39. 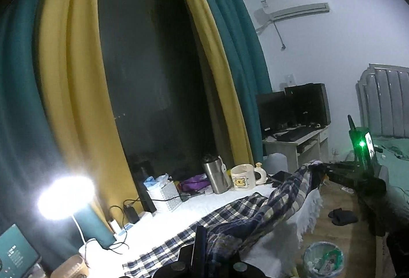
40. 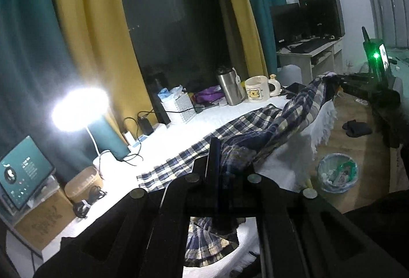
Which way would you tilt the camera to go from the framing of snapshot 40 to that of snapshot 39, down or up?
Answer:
Up.
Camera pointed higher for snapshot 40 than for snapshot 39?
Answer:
No.
